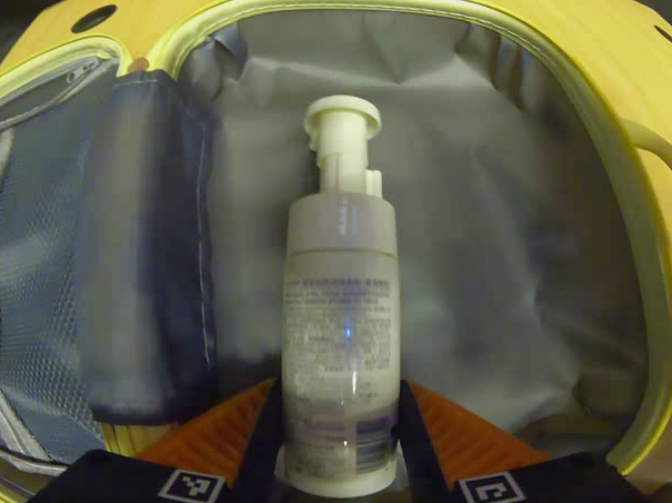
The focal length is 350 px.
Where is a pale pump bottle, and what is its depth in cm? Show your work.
Position in the image: (340, 263)
Edges: (283, 296), (399, 296)
Apparent span = 399 − 283 = 116 px
Real span ≈ 4.0 cm
Distance = focal length × real span ÷ apparent span = 350 × 4.0 ÷ 116 = 12.1 cm
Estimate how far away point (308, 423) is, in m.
0.103
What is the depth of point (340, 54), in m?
0.193
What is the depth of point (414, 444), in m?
0.093
